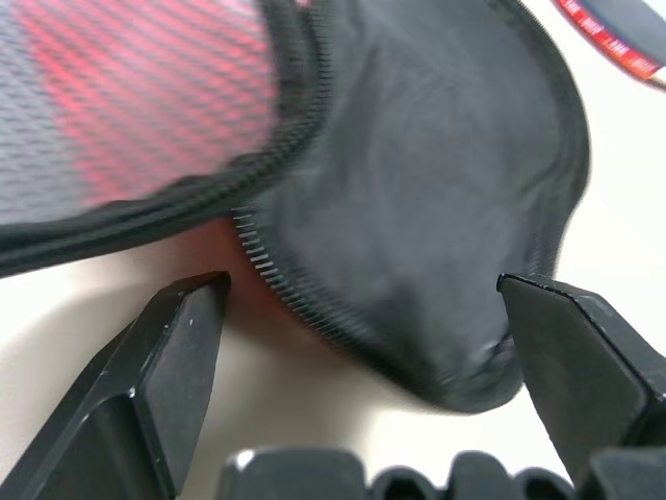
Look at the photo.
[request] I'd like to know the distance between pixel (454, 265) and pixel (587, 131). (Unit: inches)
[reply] The vector from pixel (454, 265) to pixel (587, 131) has a length of 5.2 inches.
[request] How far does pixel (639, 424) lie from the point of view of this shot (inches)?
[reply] In camera coordinates, pixel (639, 424) has a depth of 2.3 inches.
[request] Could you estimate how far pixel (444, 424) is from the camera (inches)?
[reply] The camera sees pixel (444, 424) at a depth of 4.5 inches.
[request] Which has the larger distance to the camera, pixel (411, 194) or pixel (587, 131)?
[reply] Comparing how far pixel (411, 194) and pixel (587, 131) are from the camera, the farther is pixel (587, 131).
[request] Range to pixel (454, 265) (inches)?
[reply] Pixel (454, 265) lies at roughly 5.4 inches from the camera.
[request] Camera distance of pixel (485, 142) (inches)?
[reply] The estimated depth of pixel (485, 142) from the camera is 6.9 inches.
